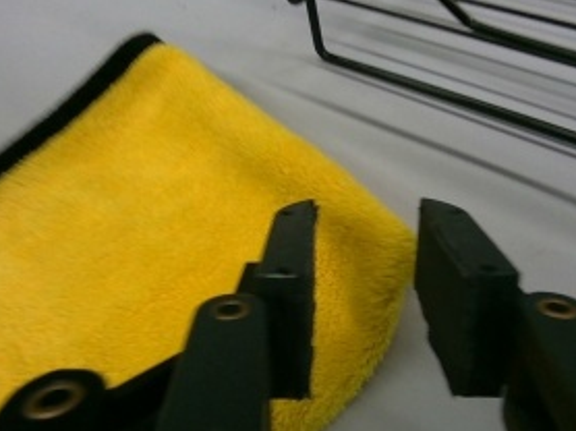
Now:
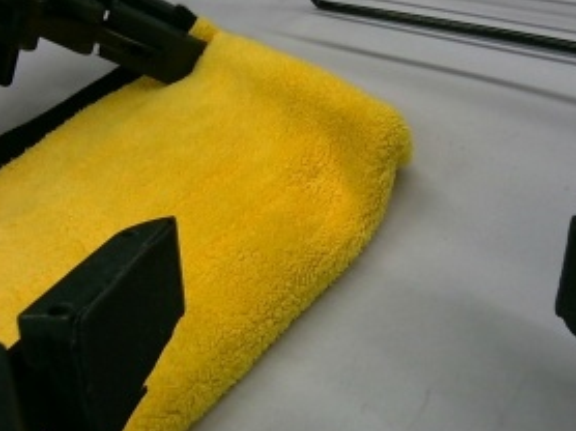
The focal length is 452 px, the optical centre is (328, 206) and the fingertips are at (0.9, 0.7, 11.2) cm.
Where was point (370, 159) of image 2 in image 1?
[376, 288]
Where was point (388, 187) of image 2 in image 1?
[395, 320]
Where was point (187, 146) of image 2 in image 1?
[159, 230]
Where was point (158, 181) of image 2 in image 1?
[121, 273]
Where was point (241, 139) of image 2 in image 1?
[223, 229]
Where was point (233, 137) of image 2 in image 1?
[214, 225]
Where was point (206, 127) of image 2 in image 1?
[183, 207]
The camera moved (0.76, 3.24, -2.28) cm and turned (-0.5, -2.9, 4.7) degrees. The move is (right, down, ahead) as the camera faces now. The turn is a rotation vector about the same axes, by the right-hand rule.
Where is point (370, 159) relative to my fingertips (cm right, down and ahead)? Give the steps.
Match in image 1: (376, 288)
Lens distortion: small
Corrected for the turn = (376, 288) rotated by (0.5, 2.9, -4.7) degrees = (406, 279)
Disparity in y = 279 - 159 = 120 px
Pixels from centre = 279 - 206 = 73 px
Depth = (focal length · move down - pixels from centre · move ahead) / disparity = (452 · 3.24 - 73 · (-2.28)) / 120 = (1464.48 - (-166.44)) / 120 = 1630.92 / 120 = 13.6 cm
Right of the camera = (x - centre x) · depth / focal length = (370 - 328) · 13.6 / 452 = 1.3 cm
Down from the camera = (y - centre y) · depth / focal length = (159 - 206) · 13.6 / 452 = -1.4 cm
From the fingertips = (right, down, depth) - fingertips = (1.3, -1.4, 13.6) - (0.9, 0.7, 11.2) = (0.4, -2.1, 2.4) cm
Between the fingers? no
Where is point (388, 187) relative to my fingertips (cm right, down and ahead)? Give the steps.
Match in image 1: (395, 320)
Lens distortion: small
Corrected for the turn = (395, 320) rotated by (0.5, 2.9, -4.7) degrees = (427, 310)
Disparity in y = 310 - 187 = 123 px
Pixels from centre = 310 - 206 = 104 px
Depth = (focal length · move down - pixels from centre · move ahead) / disparity = (452 · 3.24 - 104 · (-2.28)) / 123 = (1464.48 - (-237.12)) / 123 = 1701.6 / 123 = 13.8 cm
Right of the camera = (x - centre x) · depth / focal length = (388 - 328) · 13.8 / 452 = 1.8 cm
Down from the camera = (y - centre y) · depth / focal length = (187 - 206) · 13.8 / 452 = -0.6 cm
From the fingertips = (right, down, depth) - fingertips = (1.8, -0.6, 13.8) - (0.9, 0.7, 11.2) = (0.9, -1.3, 2.6) cm
Between the fingers? no
